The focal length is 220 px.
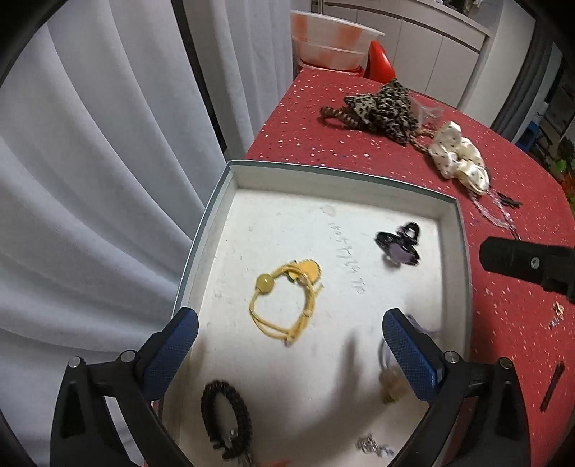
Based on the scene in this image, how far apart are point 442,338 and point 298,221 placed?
160 millimetres

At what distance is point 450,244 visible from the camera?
161mm

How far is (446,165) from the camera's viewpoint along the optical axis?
0.193 meters

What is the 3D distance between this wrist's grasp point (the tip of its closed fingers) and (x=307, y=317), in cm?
2.7

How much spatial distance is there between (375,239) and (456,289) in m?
0.084

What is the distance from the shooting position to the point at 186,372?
139mm

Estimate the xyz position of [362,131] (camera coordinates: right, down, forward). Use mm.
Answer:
(90, -141, 239)

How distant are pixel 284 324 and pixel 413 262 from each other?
0.117 meters

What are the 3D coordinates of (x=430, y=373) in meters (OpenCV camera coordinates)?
(0.050, 0.046, 0.057)

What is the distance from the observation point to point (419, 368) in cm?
6.5

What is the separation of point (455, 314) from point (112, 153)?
0.369 meters

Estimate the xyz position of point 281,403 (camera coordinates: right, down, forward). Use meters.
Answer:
(-0.005, 0.113, 0.130)

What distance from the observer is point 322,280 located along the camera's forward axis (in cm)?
16.5

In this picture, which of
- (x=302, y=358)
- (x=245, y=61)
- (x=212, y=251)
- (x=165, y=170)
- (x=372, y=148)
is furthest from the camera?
(x=245, y=61)

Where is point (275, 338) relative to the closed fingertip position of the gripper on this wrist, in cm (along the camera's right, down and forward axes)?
(-1.0, 3.2, 1.9)

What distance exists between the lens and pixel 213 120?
0.503 metres

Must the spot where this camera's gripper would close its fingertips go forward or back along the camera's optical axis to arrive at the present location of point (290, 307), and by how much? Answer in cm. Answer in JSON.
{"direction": "forward", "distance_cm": 2.8}

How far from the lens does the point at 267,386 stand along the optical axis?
0.136m

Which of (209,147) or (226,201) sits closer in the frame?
(226,201)

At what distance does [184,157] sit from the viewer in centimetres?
34.8

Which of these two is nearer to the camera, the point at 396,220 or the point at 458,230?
the point at 458,230

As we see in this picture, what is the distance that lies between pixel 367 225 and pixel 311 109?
0.622 feet

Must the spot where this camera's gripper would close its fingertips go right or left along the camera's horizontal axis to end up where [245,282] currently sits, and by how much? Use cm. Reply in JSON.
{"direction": "left", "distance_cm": 3.4}

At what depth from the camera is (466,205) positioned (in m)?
0.193

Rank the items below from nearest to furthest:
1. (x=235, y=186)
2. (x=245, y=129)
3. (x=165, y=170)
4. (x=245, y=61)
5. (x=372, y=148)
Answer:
(x=235, y=186) < (x=372, y=148) < (x=165, y=170) < (x=245, y=61) < (x=245, y=129)

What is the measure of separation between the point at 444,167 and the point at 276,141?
196mm
